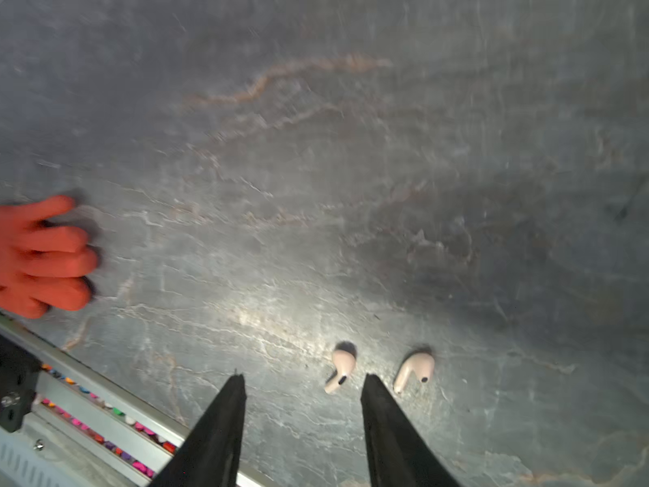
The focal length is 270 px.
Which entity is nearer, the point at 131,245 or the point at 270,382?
the point at 270,382

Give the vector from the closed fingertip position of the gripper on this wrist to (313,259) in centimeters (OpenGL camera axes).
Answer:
(0.0, 3.6, -10.6)

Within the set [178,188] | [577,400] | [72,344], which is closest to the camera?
[577,400]

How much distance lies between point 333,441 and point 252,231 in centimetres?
15.5

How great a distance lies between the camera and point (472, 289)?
184 millimetres

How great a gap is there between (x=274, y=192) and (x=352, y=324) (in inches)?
4.23

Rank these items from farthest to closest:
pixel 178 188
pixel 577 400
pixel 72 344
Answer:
1. pixel 72 344
2. pixel 178 188
3. pixel 577 400

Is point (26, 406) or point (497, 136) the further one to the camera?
point (26, 406)

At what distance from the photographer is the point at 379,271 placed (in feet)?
0.636

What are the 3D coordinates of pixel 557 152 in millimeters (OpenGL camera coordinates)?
(139, 52, -175)

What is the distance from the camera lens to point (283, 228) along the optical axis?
206 mm

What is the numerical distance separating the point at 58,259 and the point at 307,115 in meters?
0.247

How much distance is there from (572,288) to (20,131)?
1.610ft

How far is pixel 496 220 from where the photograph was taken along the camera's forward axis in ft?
0.593

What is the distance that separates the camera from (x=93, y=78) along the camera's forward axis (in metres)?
0.239

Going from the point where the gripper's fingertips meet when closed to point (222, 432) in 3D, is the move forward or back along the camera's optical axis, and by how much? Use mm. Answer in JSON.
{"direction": "back", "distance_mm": 27}

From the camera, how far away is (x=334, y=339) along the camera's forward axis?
200 millimetres

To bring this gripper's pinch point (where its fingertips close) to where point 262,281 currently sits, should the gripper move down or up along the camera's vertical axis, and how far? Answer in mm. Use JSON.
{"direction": "up", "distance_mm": 20}

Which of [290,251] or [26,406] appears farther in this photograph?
[26,406]

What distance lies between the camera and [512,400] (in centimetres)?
18.1

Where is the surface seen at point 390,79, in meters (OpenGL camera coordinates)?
(0.045, 0.107, -0.191)

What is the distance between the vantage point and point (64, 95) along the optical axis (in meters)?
0.246

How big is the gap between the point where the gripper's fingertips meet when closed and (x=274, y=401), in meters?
0.134

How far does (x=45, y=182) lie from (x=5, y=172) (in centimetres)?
6.1

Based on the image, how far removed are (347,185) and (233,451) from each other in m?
0.157

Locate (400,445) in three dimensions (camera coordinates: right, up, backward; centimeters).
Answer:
(1.7, -4.4, -6.7)

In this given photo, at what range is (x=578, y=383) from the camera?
175 mm
